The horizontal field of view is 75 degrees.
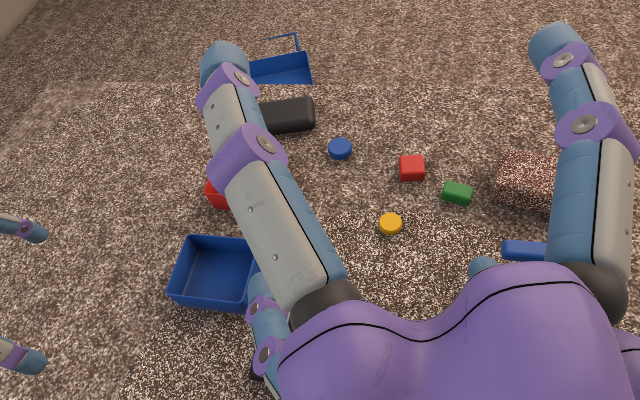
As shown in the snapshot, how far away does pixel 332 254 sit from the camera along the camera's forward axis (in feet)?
0.428

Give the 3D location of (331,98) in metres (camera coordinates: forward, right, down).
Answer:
(0.923, 0.025, -0.224)

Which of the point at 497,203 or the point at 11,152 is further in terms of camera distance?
the point at 11,152

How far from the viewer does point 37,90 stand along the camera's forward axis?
2401 millimetres

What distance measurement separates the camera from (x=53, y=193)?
87.2cm

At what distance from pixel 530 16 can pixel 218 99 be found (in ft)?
8.266

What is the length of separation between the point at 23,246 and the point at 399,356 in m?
0.915

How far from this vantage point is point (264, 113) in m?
0.878

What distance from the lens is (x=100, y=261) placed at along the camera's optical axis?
0.763m

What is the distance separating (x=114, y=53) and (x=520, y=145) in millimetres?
2482

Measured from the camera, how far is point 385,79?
2.077 meters

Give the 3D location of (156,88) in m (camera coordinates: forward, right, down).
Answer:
(1.022, -0.400, -0.272)

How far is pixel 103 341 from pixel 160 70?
201.0cm

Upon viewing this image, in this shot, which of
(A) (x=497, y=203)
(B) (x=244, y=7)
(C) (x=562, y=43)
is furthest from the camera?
(B) (x=244, y=7)

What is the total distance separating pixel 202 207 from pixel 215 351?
0.277 metres

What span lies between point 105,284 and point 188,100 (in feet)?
1.509

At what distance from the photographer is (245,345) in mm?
643

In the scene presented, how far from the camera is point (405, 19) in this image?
2.327 m

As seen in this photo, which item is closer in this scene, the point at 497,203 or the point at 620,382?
the point at 620,382

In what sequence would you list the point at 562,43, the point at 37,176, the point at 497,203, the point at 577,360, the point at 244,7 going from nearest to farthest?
the point at 577,360 → the point at 562,43 → the point at 497,203 → the point at 37,176 → the point at 244,7

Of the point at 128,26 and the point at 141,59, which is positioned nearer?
the point at 141,59

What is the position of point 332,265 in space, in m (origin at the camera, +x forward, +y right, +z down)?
(0.127, 0.004, 0.020)

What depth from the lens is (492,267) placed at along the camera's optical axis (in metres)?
0.113
